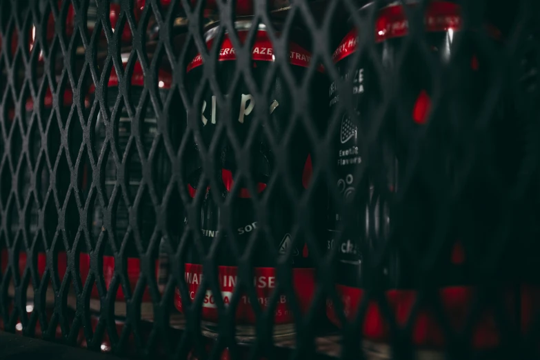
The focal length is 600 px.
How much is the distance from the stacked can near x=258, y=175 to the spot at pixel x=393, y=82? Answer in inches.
about 2.4 inches
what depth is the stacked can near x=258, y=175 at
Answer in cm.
about 22.2 centimeters
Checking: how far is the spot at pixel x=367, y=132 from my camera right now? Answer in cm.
about 19.7 centimeters
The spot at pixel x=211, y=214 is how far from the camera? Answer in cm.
about 22.9 centimeters
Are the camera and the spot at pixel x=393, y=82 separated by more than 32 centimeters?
no
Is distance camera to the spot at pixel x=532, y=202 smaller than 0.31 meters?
yes
